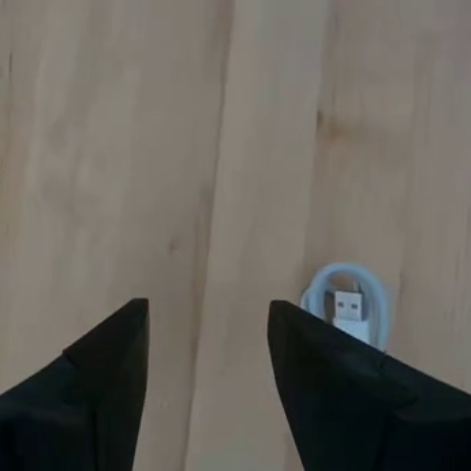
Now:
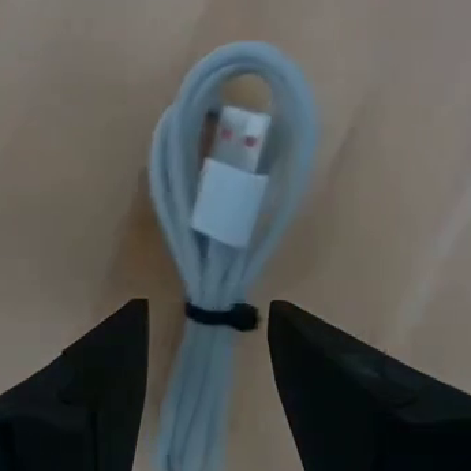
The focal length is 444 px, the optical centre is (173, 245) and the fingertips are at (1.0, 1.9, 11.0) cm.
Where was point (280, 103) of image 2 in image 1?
[362, 287]
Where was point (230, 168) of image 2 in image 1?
[347, 321]
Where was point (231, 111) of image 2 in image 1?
[340, 293]
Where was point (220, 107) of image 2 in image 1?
[334, 291]
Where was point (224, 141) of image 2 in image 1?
[340, 308]
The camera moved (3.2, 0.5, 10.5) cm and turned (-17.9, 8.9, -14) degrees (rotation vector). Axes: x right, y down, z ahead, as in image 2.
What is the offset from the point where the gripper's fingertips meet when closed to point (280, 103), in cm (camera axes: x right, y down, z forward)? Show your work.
In image 1: (362, 287)
Lens distortion: small
With the camera's turn undone = (362, 287) rotated by (17.9, -8.9, 14) degrees = (288, 184)
Shift in y = 184 - 103 = 81 px
Pixels from centre = 184 - 245 = -61 px
Depth = (focal length · move down - pixels from centre · move ahead) / shift = (444 · 0.5 - (-61) · 10.5) / 81 = (222 - (-640.5)) / 81 = 862.5 / 81 = 10.6 cm
Right of the camera = (x - centre x) · depth / focal length = (280 - 173) · 10.6 / 444 = 2.6 cm
Down from the camera = (y - centre y) · depth / focal length = (103 - 245) · 10.6 / 444 = -3.4 cm
From the fingertips = (right, down, depth) - fingertips = (2.6, -3.4, 10.6) - (1.0, 1.9, 11.0) = (1.6, -5.3, -0.4) cm
If I closed now, would that point be between the fingertips? no
